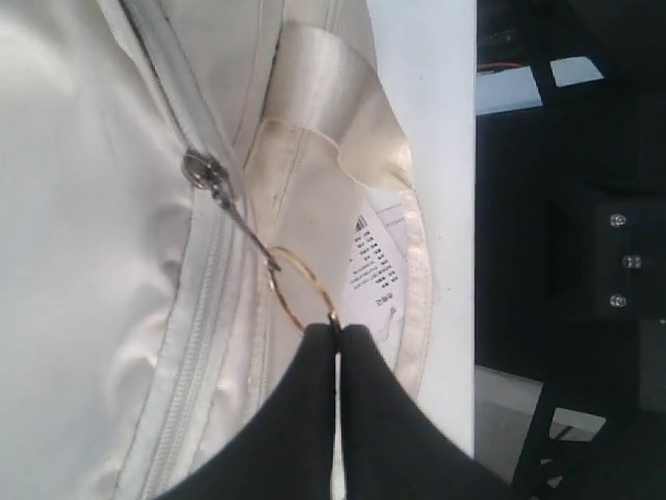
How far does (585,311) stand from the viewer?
0.339 m

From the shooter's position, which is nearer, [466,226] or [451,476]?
[451,476]

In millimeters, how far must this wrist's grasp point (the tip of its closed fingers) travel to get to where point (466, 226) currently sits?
239

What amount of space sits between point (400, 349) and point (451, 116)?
15.8cm

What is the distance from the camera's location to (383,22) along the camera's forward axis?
343 millimetres

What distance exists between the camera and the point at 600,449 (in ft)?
1.382

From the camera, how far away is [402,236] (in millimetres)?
334

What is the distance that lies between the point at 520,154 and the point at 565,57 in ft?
0.357

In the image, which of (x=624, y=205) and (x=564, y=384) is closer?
(x=624, y=205)

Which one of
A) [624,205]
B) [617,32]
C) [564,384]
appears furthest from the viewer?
[564,384]

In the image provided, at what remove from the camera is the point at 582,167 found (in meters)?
0.483

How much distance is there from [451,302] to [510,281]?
22.8 cm

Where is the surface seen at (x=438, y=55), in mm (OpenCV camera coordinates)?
(71, -114, 342)

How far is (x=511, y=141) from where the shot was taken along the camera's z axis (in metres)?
0.572

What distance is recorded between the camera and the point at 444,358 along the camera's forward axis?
33.7 centimetres

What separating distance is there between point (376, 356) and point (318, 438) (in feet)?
0.093

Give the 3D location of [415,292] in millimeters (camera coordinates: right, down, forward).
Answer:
(55, 42, 334)

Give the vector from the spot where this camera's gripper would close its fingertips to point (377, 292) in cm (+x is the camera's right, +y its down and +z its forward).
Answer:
(2.8, 1.0, 21.3)

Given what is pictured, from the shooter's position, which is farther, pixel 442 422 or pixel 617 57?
pixel 617 57

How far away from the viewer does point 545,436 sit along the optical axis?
0.457 meters

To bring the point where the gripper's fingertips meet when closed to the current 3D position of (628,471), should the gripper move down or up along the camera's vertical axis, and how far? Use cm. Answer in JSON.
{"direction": "down", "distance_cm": 15.6}

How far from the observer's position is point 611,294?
32.6 centimetres

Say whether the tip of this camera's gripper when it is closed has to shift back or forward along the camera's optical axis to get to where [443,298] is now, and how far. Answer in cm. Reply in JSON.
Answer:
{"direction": "forward", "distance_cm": 21.9}

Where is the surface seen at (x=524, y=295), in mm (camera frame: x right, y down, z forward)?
(196, 69, 523)

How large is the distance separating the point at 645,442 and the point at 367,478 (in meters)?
0.442

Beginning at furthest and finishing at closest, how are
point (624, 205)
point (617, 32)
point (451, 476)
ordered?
point (617, 32), point (624, 205), point (451, 476)

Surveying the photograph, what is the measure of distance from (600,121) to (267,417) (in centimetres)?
48.7
